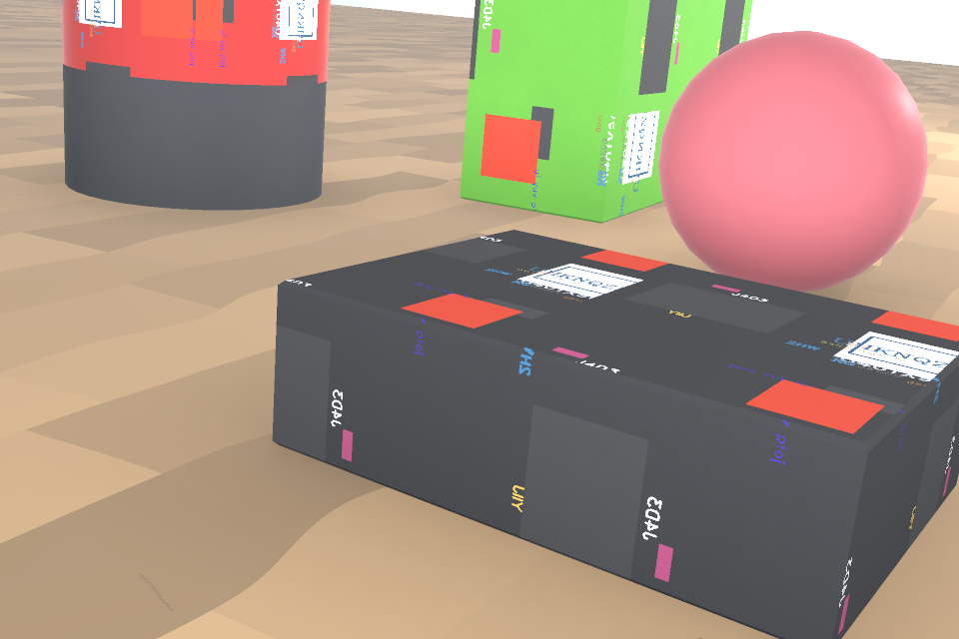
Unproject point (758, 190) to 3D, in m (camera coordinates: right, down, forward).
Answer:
(0.069, -0.032, 0.281)

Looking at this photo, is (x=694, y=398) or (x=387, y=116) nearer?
(x=694, y=398)

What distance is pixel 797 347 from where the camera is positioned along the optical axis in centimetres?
16.4

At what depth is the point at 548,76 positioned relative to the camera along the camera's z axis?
0.392m

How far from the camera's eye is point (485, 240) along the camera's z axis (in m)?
0.218

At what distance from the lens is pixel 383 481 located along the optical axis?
172 millimetres

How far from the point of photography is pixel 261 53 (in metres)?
0.355

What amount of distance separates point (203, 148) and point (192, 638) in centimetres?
24.9

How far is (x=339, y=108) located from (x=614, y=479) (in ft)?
1.849

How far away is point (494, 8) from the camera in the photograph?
39.6 centimetres

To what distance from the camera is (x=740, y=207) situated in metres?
0.285

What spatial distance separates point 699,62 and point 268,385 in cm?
29.7

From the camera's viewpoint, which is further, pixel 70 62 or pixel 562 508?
pixel 70 62

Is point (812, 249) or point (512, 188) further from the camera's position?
point (512, 188)

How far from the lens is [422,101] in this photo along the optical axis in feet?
2.519

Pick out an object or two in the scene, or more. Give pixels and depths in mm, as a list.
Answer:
- box [633, 416]: 145 mm

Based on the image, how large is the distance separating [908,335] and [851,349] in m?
0.016

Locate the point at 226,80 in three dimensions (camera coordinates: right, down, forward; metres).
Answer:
(-0.079, -0.074, 0.351)
